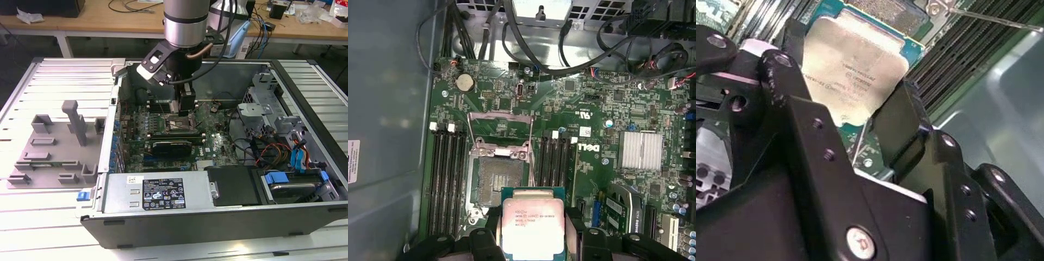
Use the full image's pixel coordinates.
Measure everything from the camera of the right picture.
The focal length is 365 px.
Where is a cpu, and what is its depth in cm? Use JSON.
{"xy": [856, 65], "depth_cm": 14.2}
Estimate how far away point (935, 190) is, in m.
0.094
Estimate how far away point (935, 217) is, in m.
0.086
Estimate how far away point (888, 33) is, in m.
0.138
